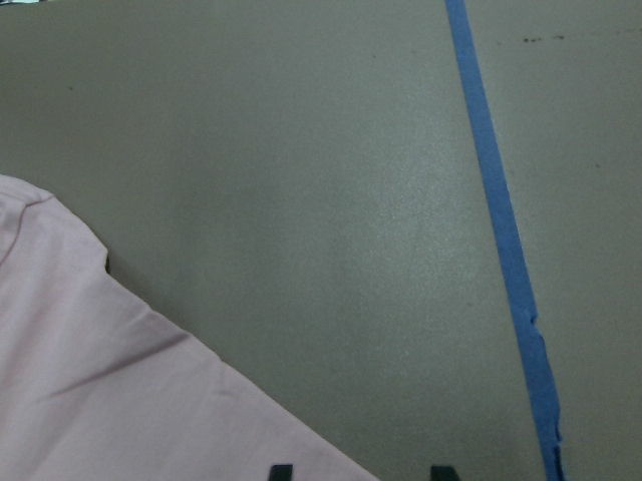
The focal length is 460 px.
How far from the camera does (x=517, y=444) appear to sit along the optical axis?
0.531 ft

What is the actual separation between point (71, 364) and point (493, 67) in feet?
0.785

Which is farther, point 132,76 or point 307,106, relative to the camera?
point 132,76

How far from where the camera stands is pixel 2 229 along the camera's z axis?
0.217 meters

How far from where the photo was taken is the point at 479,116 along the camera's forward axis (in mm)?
224

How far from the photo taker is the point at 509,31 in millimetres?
246

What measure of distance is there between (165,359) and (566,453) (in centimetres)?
15.2

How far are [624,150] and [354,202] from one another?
4.87 inches

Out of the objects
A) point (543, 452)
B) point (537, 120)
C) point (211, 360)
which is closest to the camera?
point (543, 452)

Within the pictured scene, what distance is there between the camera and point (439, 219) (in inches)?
7.96

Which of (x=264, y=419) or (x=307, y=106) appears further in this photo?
(x=307, y=106)

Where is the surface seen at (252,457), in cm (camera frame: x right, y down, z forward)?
(-2.5, 7.9, 16.8)

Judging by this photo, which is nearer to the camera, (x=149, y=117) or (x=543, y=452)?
(x=543, y=452)

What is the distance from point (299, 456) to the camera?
0.167 m

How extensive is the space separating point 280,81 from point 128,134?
0.083 metres

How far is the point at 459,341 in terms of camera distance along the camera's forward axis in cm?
17.9

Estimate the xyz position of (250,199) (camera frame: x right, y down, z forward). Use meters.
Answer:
(-0.033, -0.018, 0.215)

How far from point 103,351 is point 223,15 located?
198 mm

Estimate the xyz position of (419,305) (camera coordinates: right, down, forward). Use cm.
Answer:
(3.9, 2.7, 18.7)

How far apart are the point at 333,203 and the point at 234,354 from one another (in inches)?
3.08

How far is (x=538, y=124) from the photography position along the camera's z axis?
21.9 cm

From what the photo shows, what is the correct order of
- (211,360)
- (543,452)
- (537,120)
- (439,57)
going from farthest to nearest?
(439,57)
(537,120)
(211,360)
(543,452)

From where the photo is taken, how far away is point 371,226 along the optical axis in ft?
0.668
